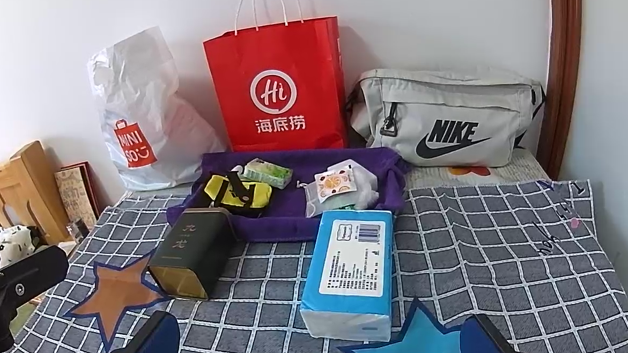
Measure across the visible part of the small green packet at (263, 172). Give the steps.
True size: about 8.5 cm
Edge pixels: (244, 166), (290, 181)
Apparent size = sqrt((290 - 244)^2 + (181 - 166)^2) = 48 px
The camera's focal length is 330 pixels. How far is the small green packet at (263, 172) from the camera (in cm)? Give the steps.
Depth = focal length * true size / apparent size = 330 * 8.5 / 48 = 58.4 cm
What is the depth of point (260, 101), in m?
0.575
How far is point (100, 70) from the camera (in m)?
0.456
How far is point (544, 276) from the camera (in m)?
0.358
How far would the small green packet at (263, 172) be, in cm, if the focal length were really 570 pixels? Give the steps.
Depth = focal length * true size / apparent size = 570 * 8.5 / 48 = 100.9 cm
